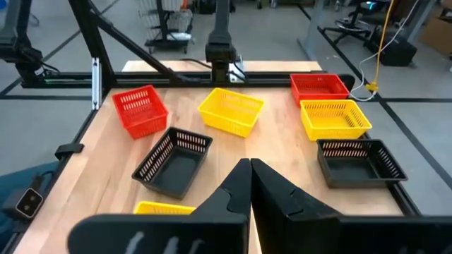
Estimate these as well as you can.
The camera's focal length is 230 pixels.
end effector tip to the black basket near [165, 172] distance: 42.9 cm
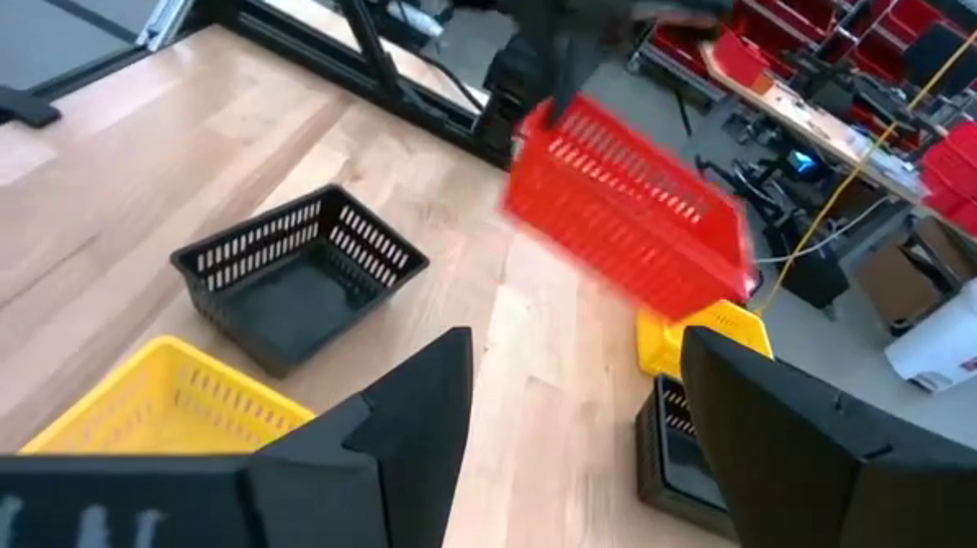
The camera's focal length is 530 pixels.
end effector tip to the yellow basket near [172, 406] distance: 31.3 cm
